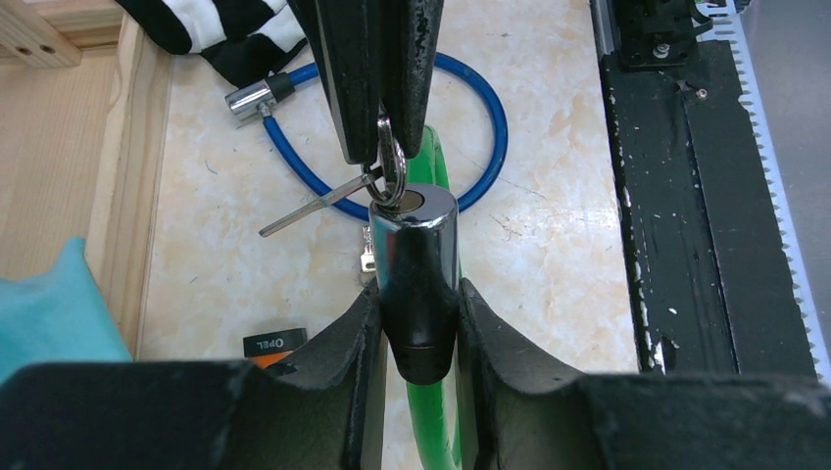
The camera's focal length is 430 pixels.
How wide does the hand have to open to take the cylinder seen at (414, 227) (mm)?
20 millimeters
Give me the range from the camera to the cylinder seen at (414, 227). Give it in mm.
92 millimeters
How far is the black-and-white striped cloth from where the picture was taken (mm)?
412 millimeters
